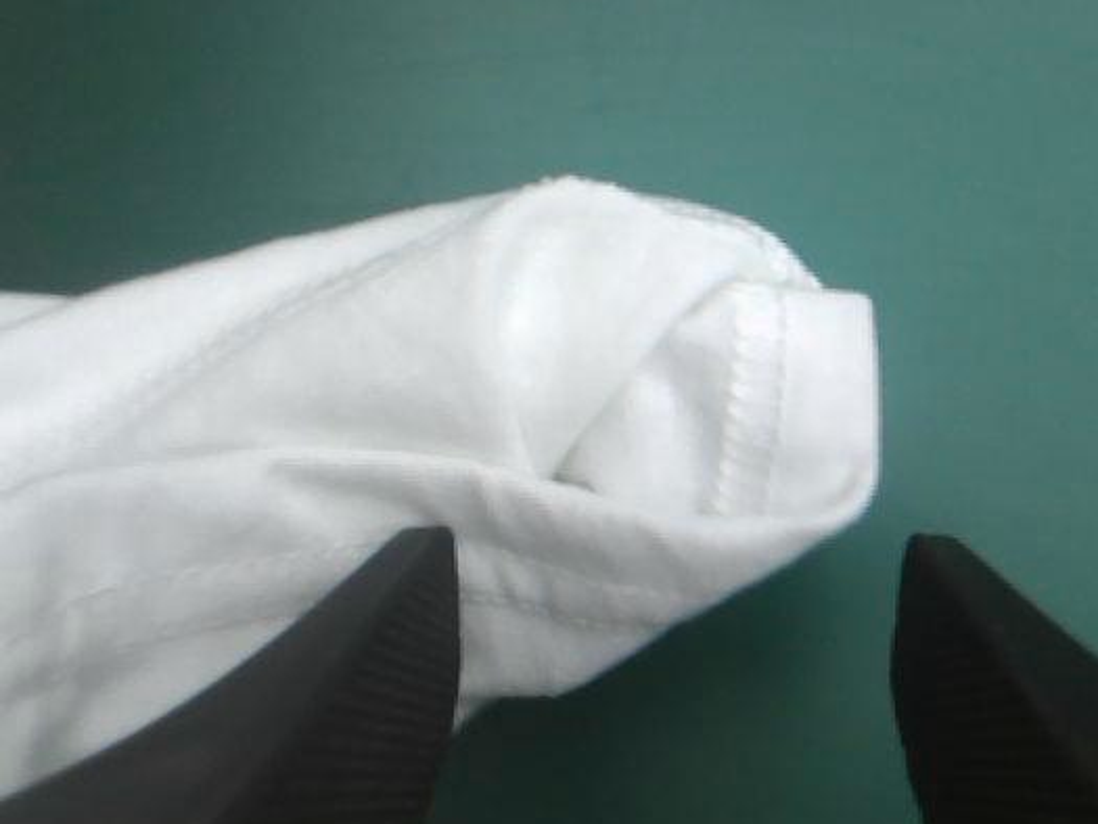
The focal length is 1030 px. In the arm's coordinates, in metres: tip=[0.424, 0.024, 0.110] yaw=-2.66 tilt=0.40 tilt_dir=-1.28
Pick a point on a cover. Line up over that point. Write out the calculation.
Cover: at (649, 383)
Where the gripper would land: (676, 599)
Offset right in the picture ≈ -0.003 m
Offset up in the picture ≈ 0.026 m
Picture right, in the arm's axes = (cos(yaw), sin(yaw)) = (cos(-2.66), sin(-2.66)) = (-0.886, -0.463)
Picture up, in the arm's axes = (-sin(yaw), cos(yaw)) = (0.463, -0.886)
Move = offset right × picture right + offset up × picture up = -0.003 × (-0.886, -0.463) + 0.026 × (0.463, -0.886) = (0.015, -0.022) m
Goal = tip + move = (0.424, 0.024) + (0.015, -0.022) = (0.439, 0.002) m
Length of the move = √(0.015² + (-0.022)²) = 0.027 m
Lined up already (within 0.02 m)? 0.027 ≥ 0.02, so no
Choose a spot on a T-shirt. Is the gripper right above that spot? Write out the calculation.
T-shirt: at (419, 383)
Where the gripper would land: (676, 599)
Offset right in the picture ≈ -0.032 m
Offset up in the picture ≈ 0.026 m
Picture right, in the arm's axes = (cos(yaw), sin(yaw)) = (cos(-2.66), sin(-2.66)) = (-0.886, -0.463)
Picture up, in the arm's axes = (-sin(yaw), cos(yaw)) = (0.463, -0.886)
Move = offset right × picture right + offset up × picture up = -0.032 × (-0.886, -0.463) + 0.026 × (0.463, -0.886) = (0.040, -0.008) m
Goal = tip + move = (0.424, 0.024) + (0.040, -0.008) = (0.464, 0.016) m
Length of the move = √(0.040² + (-0.008)²) = 0.041 m
Lined up (within 0.02 m)? 0.041 ≥ 0.02, so no
